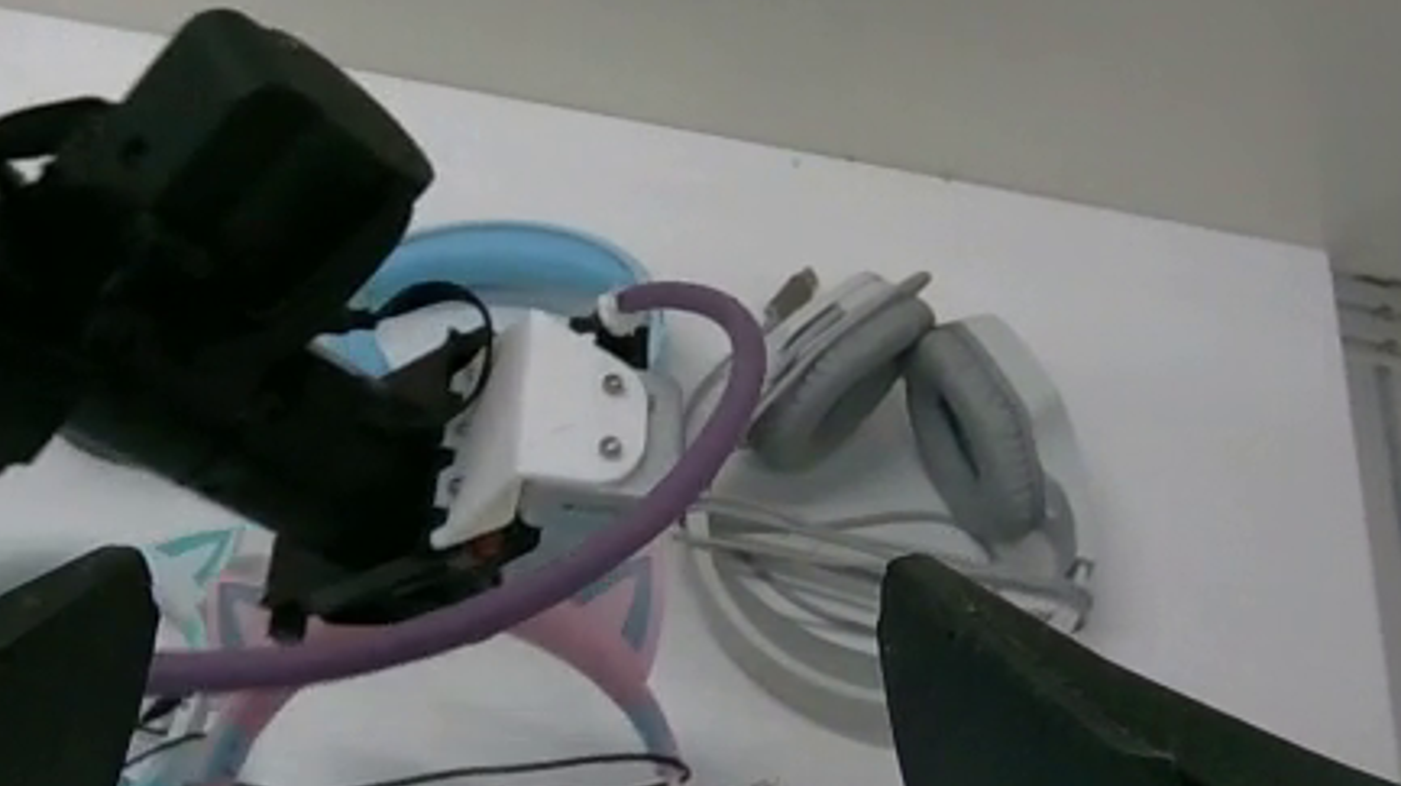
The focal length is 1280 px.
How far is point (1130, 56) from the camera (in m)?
0.72
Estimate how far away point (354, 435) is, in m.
0.36
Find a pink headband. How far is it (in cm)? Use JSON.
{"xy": [571, 635], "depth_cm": 46.0}
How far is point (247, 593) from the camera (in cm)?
63.2
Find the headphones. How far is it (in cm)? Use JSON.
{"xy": [794, 580], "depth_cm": 63.4}
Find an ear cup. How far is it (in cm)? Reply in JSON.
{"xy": [972, 428], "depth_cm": 60.4}
